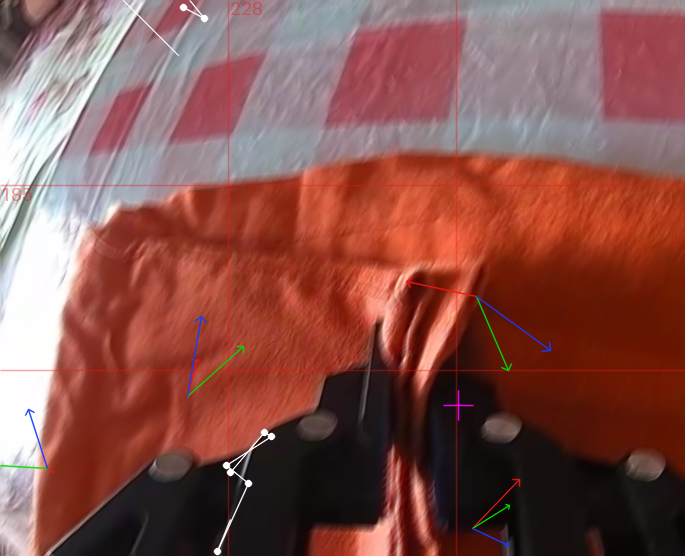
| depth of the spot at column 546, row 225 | 106 mm. |
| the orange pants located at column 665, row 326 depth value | 91 mm. |
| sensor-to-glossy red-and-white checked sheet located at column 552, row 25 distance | 151 mm. |
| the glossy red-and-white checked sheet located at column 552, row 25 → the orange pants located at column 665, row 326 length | 129 mm. |
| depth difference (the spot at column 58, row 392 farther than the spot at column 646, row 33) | 69 mm. |
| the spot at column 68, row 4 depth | 1173 mm. |
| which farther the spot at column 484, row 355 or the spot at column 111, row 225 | The spot at column 111, row 225. |
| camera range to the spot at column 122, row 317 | 190 mm. |
